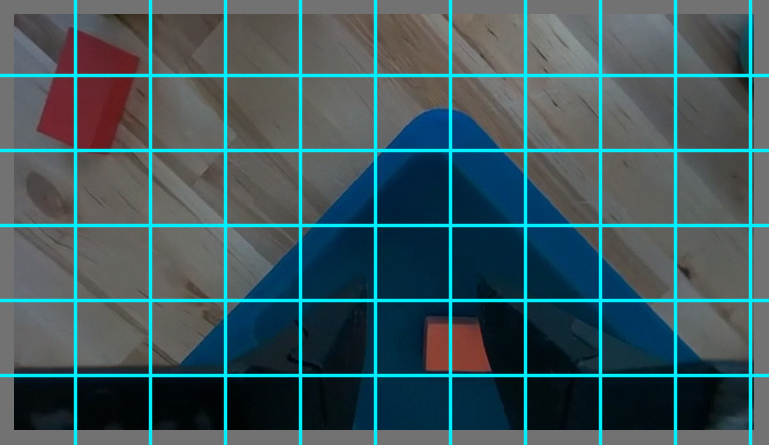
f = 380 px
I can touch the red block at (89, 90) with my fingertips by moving 18 cm to the left, 5 cm up and 12 cm forward.
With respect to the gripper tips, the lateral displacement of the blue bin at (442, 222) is 2 cm to the right.
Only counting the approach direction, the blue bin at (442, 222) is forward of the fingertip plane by 12 cm.
